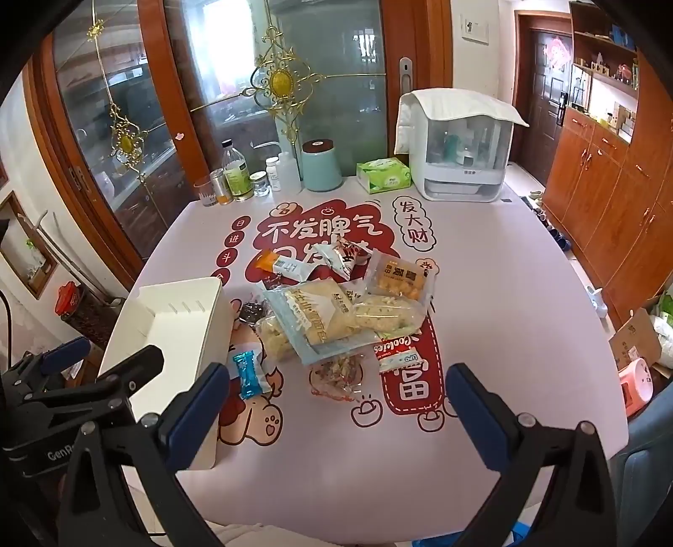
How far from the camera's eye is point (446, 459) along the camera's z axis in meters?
0.272

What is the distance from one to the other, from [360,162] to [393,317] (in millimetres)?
608

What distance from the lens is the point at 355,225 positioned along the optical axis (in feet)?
1.940

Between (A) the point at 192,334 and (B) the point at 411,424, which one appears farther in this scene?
(A) the point at 192,334

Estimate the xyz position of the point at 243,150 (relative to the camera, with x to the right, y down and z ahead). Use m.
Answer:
(-0.303, -0.449, 0.703)

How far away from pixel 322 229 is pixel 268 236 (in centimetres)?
13.5

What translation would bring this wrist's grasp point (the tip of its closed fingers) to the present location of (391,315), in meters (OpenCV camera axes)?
(0.076, 0.000, 0.229)

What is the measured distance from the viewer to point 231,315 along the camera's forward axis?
17.14 inches

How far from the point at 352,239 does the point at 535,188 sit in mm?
2678

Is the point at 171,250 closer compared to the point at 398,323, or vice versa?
the point at 398,323

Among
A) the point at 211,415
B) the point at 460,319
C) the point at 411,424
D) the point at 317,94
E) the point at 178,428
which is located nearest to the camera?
the point at 178,428

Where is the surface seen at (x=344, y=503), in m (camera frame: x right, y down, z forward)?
(0.009, 0.279, 0.251)

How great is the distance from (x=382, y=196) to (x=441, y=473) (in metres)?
0.647

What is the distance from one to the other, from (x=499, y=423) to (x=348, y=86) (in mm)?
799

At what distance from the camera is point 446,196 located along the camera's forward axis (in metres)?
0.620

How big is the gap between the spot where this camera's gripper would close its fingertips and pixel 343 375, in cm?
23.1

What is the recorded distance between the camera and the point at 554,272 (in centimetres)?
44.3

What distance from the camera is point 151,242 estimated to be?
1.014 meters

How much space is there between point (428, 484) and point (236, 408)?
303 millimetres

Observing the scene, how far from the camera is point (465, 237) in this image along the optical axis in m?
0.537

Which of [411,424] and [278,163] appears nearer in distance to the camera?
[411,424]

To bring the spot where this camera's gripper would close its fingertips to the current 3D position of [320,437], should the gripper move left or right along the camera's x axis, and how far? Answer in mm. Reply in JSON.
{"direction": "left", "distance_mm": 25}

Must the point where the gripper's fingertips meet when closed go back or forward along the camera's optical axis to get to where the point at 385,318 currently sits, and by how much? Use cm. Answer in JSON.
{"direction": "forward", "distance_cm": 23.1}

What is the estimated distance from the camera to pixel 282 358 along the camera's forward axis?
398 mm

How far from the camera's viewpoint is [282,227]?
0.619m

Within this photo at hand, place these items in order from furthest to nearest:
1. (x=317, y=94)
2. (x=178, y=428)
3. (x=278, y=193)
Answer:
1. (x=278, y=193)
2. (x=317, y=94)
3. (x=178, y=428)

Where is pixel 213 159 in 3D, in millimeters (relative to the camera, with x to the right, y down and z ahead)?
(-418, -438, 715)
